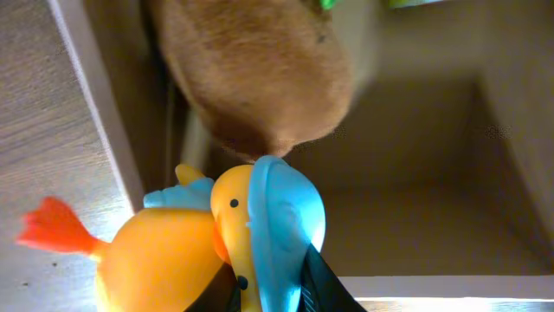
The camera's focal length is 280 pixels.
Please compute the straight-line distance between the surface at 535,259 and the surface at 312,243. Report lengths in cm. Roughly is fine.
12 cm
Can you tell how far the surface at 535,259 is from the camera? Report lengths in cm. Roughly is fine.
13 cm
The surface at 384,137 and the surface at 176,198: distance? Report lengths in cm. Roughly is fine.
15 cm
